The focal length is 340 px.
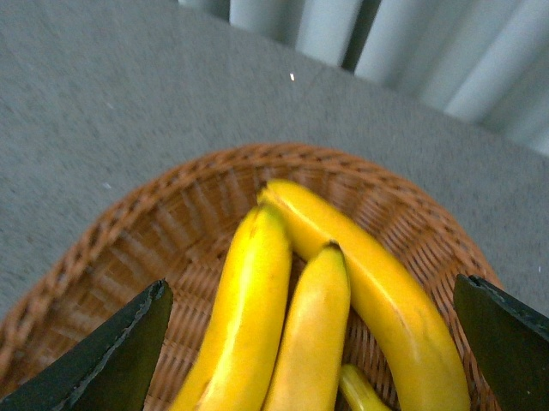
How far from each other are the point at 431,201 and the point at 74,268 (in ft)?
0.711

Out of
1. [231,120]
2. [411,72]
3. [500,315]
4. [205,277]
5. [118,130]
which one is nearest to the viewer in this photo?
[500,315]

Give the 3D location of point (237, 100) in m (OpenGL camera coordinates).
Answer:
(-0.039, 0.113, -0.352)

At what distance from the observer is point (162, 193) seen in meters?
0.207

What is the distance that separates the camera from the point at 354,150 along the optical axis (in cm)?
33.3

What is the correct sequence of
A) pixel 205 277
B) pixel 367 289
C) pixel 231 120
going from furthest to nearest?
pixel 231 120
pixel 205 277
pixel 367 289

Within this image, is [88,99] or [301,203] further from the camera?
[88,99]

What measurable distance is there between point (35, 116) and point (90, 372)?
321mm

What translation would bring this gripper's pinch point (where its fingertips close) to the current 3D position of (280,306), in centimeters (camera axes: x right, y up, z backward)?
(-0.5, -2.8, -7.7)

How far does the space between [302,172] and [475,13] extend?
0.268 m

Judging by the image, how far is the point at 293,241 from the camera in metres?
0.235

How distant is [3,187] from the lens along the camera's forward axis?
0.263 m

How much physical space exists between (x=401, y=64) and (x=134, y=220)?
1.154 ft

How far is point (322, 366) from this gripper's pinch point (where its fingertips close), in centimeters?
8.7

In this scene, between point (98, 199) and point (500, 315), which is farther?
point (98, 199)

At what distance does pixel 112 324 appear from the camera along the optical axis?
77 mm

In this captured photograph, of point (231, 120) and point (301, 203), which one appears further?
point (231, 120)

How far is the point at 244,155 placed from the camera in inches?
9.10

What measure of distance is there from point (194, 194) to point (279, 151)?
2.55 inches

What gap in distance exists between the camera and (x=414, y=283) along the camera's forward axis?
213 mm

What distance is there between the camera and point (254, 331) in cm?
16.2

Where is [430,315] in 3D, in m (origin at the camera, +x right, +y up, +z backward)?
(0.093, -0.063, -0.202)

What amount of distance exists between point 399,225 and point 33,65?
1.247 ft

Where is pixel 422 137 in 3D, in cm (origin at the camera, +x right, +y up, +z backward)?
(15.7, 7.7, -36.2)

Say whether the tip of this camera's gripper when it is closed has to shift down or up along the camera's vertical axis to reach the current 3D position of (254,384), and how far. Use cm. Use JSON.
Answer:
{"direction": "down", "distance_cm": 5.6}

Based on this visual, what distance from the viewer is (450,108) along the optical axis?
407 millimetres

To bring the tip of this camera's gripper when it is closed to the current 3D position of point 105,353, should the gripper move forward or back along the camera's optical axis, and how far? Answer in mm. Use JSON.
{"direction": "back", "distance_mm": 32}
